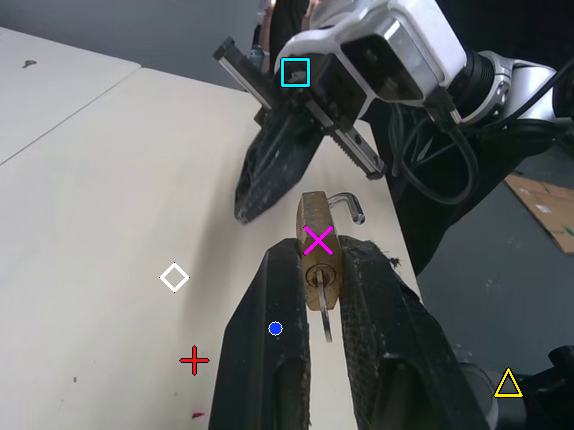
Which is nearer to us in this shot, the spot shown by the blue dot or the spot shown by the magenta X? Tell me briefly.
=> The spot shown by the blue dot, I think.
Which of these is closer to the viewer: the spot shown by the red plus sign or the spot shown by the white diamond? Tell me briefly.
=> The spot shown by the red plus sign, I think.
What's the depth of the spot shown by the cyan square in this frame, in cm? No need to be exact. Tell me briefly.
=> Its depth is about 20 cm.
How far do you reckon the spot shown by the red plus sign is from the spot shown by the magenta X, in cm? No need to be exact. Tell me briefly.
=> approx 16 cm
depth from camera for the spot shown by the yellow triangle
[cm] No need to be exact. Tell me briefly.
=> I'd say 38 cm.
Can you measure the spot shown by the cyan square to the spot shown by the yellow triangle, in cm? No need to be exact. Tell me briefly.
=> ~39 cm
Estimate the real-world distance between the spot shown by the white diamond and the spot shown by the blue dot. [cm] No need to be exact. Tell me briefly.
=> Around 22 cm.
